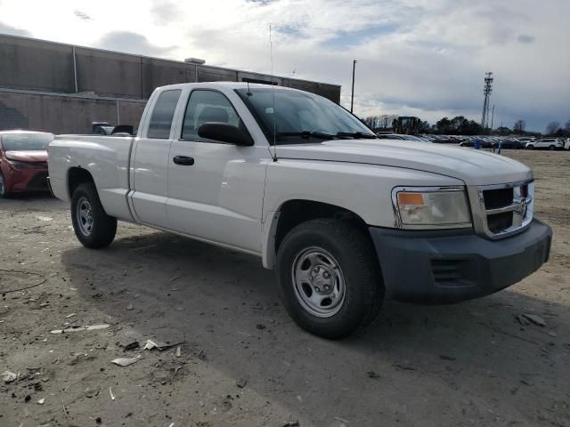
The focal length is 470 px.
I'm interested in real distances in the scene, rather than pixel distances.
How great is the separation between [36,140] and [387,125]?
53395 millimetres

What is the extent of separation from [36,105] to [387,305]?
31.9 m

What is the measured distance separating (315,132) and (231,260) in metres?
2.17

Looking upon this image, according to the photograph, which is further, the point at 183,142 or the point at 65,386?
the point at 183,142

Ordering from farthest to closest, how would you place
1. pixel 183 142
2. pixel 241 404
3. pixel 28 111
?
1. pixel 28 111
2. pixel 183 142
3. pixel 241 404

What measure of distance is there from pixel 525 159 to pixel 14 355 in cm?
3461

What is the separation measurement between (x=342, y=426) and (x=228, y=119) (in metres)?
2.74

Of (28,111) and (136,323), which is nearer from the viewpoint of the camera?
(136,323)

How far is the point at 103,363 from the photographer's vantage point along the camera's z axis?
3.12 metres

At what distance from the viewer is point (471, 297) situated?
2.93 meters

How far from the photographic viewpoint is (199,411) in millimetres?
2613

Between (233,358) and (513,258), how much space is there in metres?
1.97

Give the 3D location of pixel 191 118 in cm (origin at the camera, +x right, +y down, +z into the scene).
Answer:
(-92, -93, 456)

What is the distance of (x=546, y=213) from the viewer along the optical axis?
359 inches

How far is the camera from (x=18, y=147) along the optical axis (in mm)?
10852

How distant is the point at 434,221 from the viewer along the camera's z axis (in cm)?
294

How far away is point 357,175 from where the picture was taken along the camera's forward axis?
312cm

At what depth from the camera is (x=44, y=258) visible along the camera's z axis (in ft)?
18.2

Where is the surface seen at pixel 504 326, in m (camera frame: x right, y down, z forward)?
(1.79, 0.92, 3.80)

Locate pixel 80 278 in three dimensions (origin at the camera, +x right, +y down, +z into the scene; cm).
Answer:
(-212, 68, 482)

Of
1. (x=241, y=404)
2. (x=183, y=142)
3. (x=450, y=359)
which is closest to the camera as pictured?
(x=241, y=404)

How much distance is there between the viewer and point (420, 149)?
11.6ft

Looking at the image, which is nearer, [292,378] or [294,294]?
[292,378]
